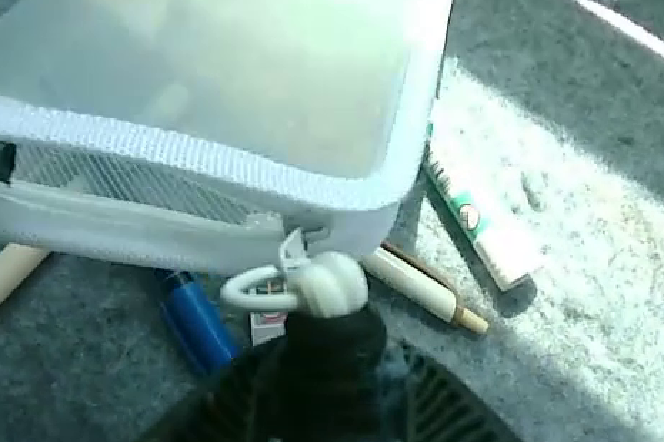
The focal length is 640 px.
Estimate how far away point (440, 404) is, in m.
0.11
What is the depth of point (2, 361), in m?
0.23
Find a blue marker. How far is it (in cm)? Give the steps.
Location: (190, 314)
Edge pixels: (171, 327), (213, 304)
Size in the image = √((213 - 171)² + (327 - 304)²) = 48 px
Real size ≈ 1.6 cm
Depth = focal length × real size / size in the image = 640 × 1.6 / 48 = 21.3 cm
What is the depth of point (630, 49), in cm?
29.9
